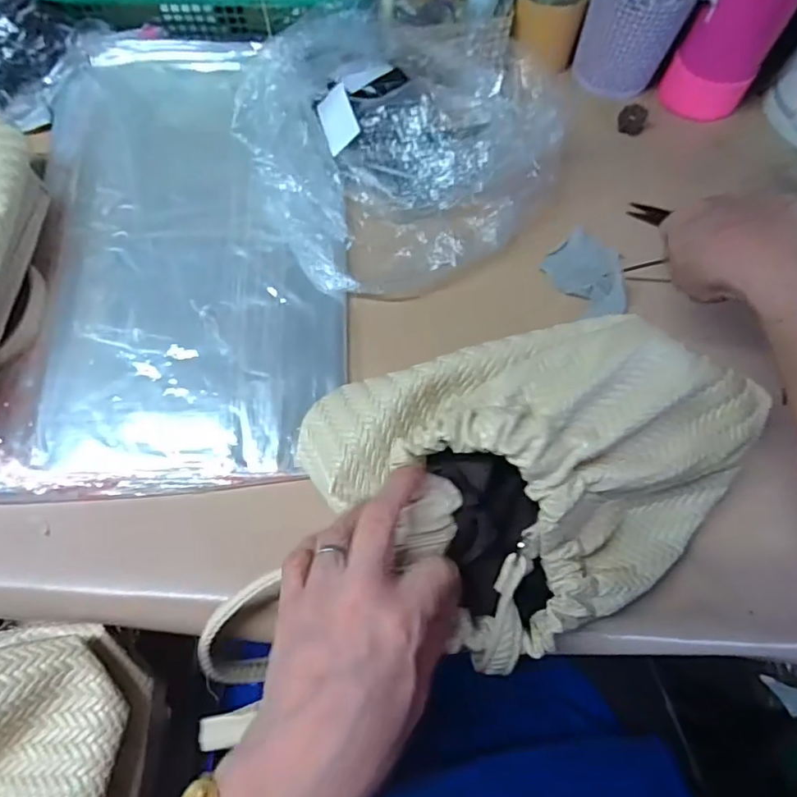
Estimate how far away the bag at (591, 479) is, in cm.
33.8
